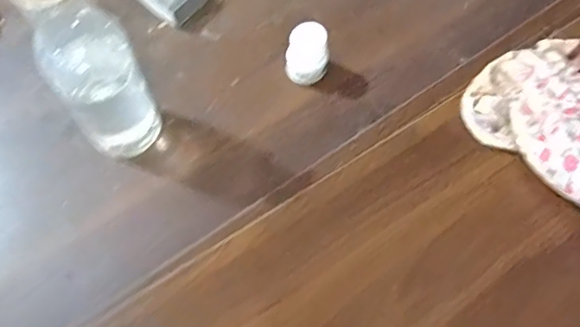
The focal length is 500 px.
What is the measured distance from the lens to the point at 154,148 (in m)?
0.476

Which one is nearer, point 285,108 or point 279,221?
point 279,221

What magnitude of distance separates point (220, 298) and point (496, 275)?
0.228 m

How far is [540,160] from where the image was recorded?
0.424m

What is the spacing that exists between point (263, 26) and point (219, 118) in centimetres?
12.3

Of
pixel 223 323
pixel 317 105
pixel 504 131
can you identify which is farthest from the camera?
pixel 317 105

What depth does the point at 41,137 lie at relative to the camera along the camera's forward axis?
0.477 metres

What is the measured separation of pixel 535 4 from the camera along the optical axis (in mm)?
560

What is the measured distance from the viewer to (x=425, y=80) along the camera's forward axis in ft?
1.694

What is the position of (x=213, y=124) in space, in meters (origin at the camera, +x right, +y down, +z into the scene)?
(-0.074, -0.039, 0.490)

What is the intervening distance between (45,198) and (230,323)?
0.683ft

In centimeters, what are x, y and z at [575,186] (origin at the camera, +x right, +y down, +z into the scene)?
(23.9, 1.9, 40.7)

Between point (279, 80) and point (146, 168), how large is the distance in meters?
0.162

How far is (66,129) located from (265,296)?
0.250m

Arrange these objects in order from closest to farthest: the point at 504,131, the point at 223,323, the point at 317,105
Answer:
the point at 223,323
the point at 504,131
the point at 317,105

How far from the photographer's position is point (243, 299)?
0.398 meters

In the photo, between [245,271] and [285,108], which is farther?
[285,108]

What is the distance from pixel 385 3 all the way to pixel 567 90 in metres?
0.222

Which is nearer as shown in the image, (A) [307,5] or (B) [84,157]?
(B) [84,157]

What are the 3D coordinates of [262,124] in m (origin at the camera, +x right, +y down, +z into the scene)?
(-0.027, -0.039, 0.496)

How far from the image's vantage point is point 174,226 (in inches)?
17.14

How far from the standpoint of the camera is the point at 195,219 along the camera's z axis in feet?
1.434

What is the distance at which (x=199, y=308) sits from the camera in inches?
15.43
